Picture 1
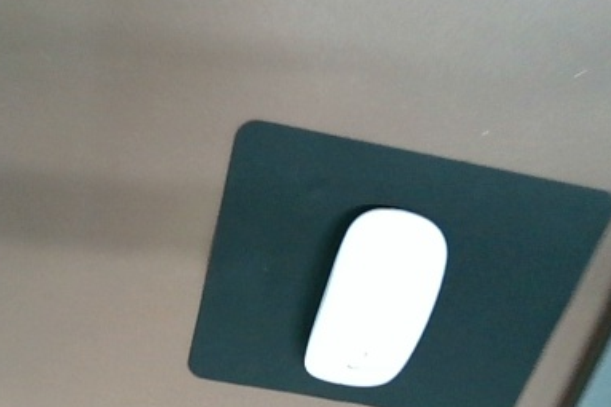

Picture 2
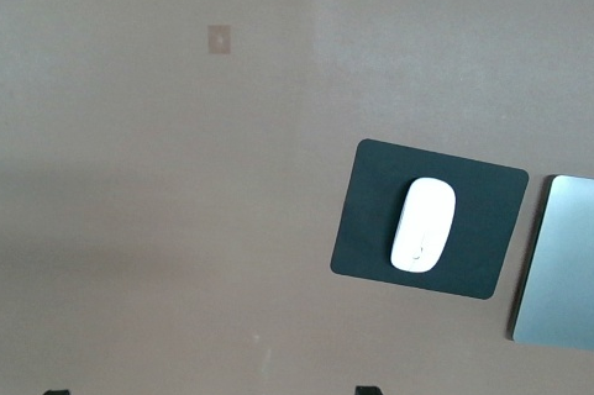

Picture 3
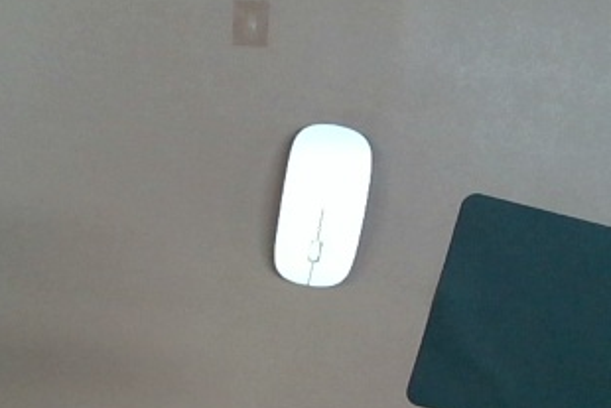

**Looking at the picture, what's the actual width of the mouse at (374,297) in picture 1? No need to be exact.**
0.06 m

